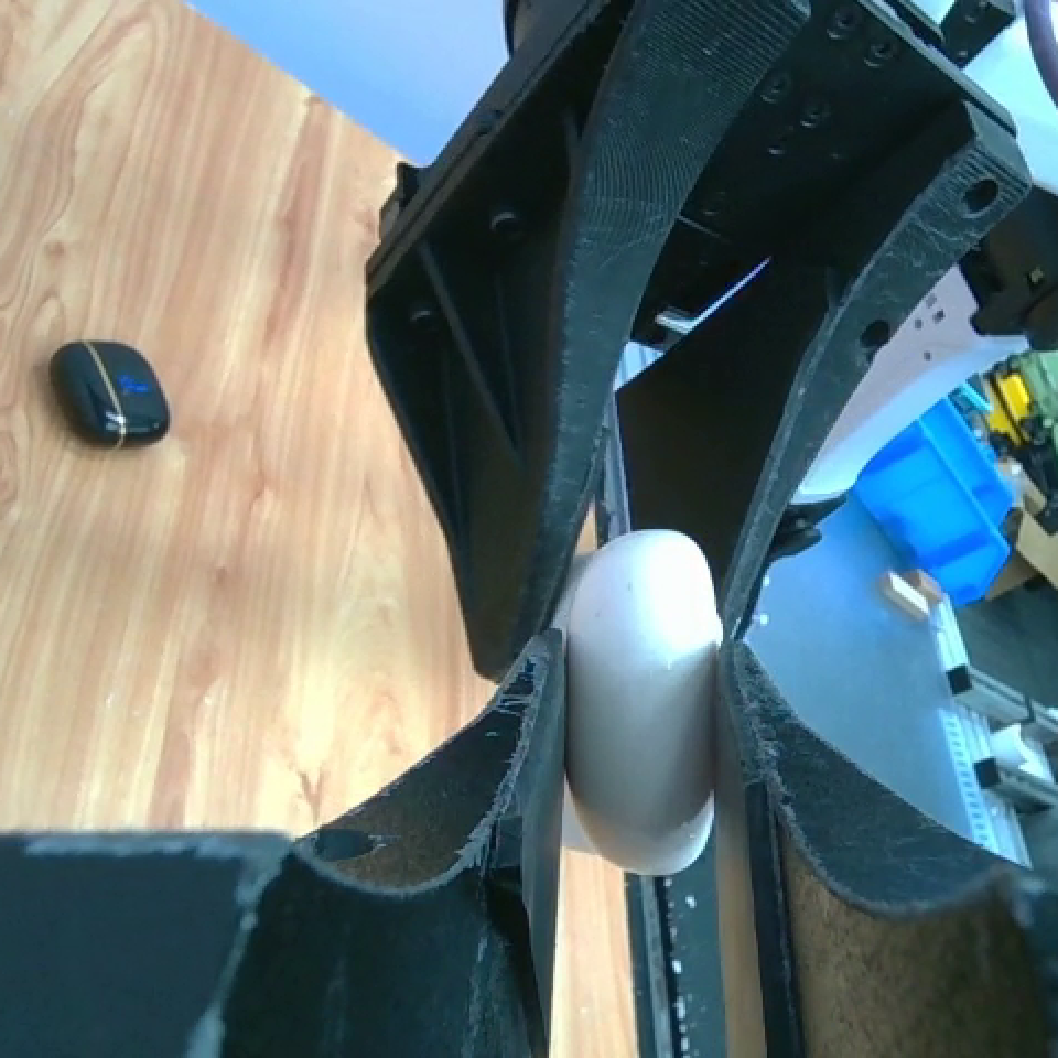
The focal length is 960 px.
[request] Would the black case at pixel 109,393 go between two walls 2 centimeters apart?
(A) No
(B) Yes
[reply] (A)
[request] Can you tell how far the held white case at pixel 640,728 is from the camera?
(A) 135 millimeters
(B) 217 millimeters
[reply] (A)
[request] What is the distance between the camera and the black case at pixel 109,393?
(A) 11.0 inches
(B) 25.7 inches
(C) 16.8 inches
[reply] (C)
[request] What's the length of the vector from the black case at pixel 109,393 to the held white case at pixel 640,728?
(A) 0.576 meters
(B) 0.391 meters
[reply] (B)
